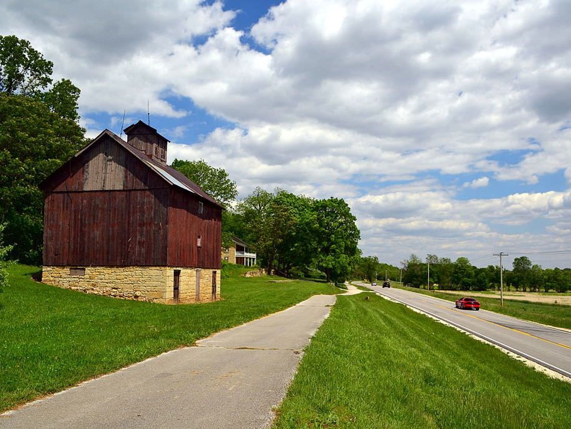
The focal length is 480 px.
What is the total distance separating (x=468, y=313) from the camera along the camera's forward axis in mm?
48534

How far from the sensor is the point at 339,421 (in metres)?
7.29

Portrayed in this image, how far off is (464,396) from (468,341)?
15.6m

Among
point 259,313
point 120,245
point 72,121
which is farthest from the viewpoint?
point 72,121

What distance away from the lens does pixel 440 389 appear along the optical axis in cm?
1151

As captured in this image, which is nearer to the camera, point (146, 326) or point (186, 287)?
point (146, 326)

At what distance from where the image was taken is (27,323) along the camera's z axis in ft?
52.0

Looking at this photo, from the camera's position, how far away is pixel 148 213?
2896 centimetres

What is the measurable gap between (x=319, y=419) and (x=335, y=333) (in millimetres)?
9795

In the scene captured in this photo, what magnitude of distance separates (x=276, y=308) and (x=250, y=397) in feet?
62.8

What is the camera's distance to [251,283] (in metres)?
59.5

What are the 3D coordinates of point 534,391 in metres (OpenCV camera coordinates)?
(7.80, 5.53, 14.90)

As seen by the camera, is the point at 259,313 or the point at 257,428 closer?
the point at 257,428

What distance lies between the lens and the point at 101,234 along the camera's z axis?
2944cm

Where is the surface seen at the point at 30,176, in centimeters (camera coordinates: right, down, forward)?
(-2068, -308, 3892)

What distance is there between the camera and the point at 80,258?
2953 cm

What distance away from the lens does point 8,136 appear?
122ft

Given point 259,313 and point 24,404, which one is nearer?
point 24,404

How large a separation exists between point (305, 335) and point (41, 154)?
108ft

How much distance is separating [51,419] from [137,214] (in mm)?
22994

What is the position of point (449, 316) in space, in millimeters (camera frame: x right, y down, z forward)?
(14448, 9016, 42037)

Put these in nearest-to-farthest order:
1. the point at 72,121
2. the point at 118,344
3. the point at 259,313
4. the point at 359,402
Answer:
the point at 359,402 < the point at 118,344 < the point at 259,313 < the point at 72,121

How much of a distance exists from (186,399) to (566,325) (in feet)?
138
